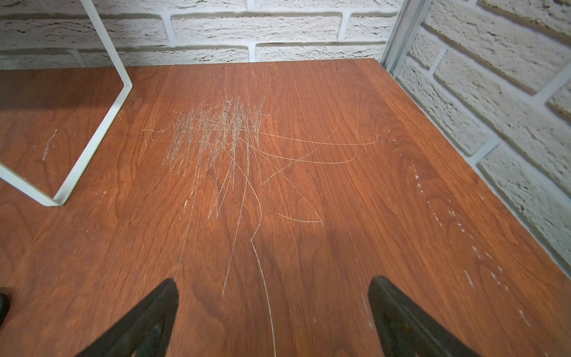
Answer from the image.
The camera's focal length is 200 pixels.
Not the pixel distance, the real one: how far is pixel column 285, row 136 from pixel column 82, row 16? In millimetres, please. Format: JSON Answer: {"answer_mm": 380}
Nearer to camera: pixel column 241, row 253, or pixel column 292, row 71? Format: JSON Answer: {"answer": "pixel column 241, row 253"}
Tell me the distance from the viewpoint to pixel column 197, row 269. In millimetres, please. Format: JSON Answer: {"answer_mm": 158}
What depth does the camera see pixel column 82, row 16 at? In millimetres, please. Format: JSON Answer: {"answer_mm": 319}
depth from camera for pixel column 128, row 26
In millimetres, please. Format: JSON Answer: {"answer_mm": 337}
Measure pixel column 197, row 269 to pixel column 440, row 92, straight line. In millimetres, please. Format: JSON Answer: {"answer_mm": 418}
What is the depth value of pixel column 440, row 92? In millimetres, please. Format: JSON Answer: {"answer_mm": 325}
